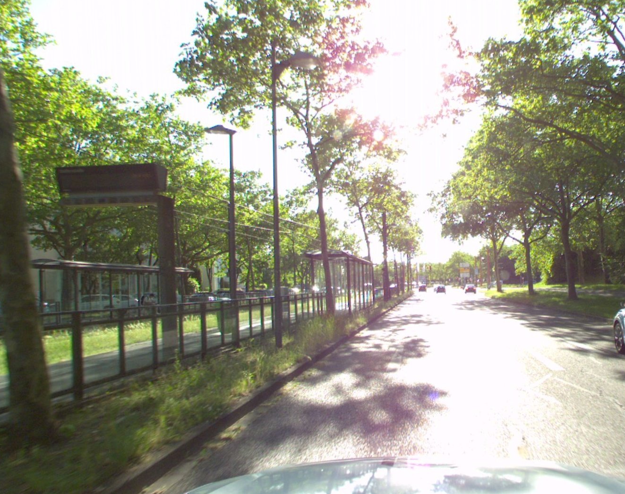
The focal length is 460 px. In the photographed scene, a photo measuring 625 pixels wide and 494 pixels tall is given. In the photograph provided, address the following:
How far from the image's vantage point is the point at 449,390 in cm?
615

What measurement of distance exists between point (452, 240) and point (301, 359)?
5121cm

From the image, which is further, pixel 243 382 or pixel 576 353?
pixel 576 353

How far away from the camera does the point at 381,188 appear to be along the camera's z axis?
2550 cm

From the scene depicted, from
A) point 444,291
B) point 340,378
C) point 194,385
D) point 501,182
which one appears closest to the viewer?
point 194,385

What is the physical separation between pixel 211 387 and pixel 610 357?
731cm

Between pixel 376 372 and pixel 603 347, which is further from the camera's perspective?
pixel 603 347

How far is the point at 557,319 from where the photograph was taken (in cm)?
1643

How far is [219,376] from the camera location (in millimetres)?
6494

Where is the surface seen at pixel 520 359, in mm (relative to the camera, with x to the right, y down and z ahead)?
(4113, 2178, 8323)

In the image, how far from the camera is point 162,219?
8111 millimetres

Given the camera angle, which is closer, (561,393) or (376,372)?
(561,393)

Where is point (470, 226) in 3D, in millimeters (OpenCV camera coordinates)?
(18167, -2396, 50373)

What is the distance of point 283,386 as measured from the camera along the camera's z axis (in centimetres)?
685

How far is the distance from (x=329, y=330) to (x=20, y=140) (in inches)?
308

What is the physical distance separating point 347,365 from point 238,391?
2956 millimetres

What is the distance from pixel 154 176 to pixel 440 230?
54.6 m

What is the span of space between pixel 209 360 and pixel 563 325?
12.3 m

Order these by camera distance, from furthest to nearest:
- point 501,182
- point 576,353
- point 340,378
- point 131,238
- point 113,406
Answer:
point 131,238, point 501,182, point 576,353, point 340,378, point 113,406

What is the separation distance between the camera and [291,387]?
688cm

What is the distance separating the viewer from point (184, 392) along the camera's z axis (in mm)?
5895

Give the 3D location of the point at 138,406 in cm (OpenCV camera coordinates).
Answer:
(-176, 167, 522)

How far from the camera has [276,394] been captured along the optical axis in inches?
248
